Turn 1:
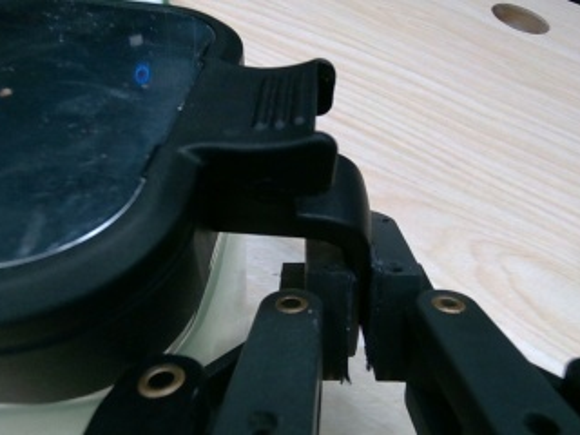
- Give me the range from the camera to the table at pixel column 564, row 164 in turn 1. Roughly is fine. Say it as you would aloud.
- two hundred nine millimetres
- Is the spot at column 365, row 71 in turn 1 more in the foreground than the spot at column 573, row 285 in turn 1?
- no
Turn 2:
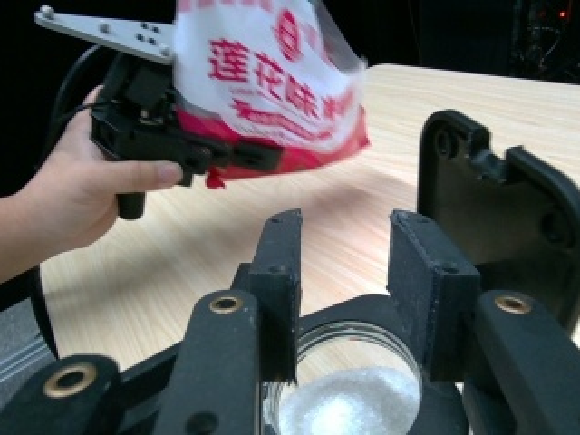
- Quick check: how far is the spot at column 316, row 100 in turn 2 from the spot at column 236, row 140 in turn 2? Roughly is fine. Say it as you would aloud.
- sixty-four millimetres
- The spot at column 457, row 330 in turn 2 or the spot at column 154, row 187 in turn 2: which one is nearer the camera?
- the spot at column 457, row 330 in turn 2
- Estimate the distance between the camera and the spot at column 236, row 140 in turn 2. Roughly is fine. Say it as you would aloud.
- two hundred eighty-three millimetres
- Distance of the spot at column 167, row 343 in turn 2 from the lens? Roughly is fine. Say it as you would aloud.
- two hundred ninety-three millimetres
